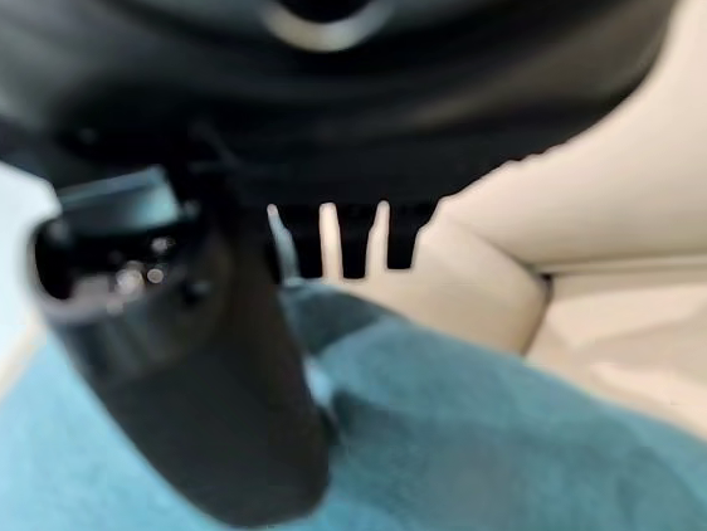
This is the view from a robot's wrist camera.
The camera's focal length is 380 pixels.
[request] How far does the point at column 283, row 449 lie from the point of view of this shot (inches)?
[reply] 3.3 in.
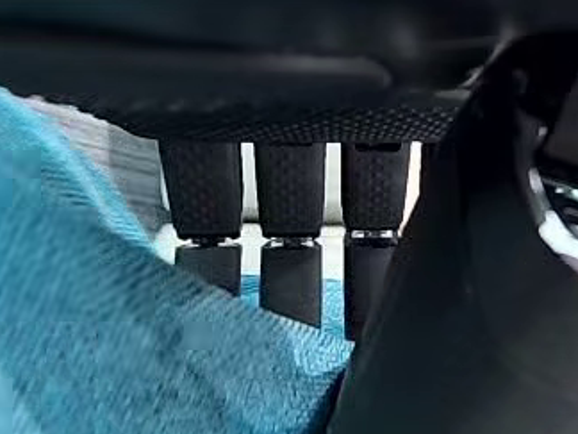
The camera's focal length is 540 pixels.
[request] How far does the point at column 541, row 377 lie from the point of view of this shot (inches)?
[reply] 2.3 in.
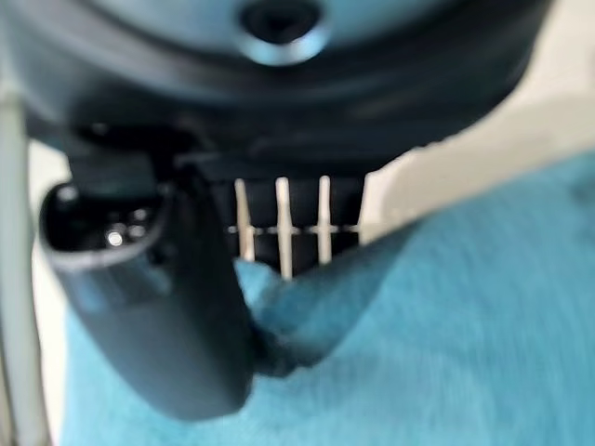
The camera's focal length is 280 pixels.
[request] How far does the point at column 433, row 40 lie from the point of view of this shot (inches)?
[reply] 1.7 in.
